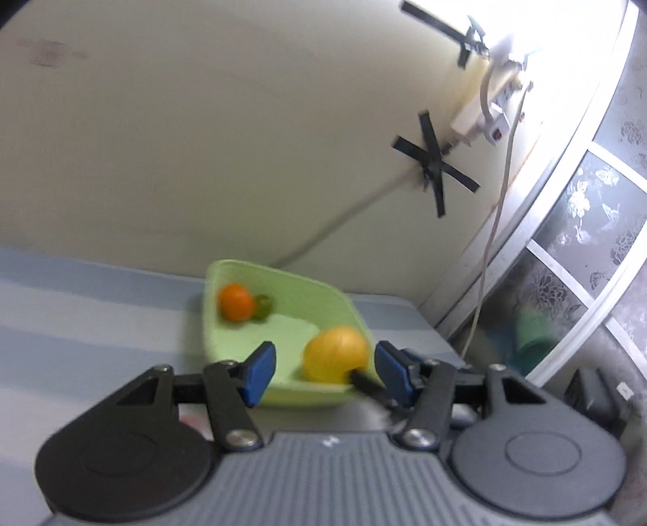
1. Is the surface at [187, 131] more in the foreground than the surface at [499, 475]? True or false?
false
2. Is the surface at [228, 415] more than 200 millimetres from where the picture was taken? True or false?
false
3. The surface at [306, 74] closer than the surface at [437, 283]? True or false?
true
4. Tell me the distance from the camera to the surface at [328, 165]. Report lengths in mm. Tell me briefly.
Roughly 357 millimetres from the viewpoint.
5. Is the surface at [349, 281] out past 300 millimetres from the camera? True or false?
true
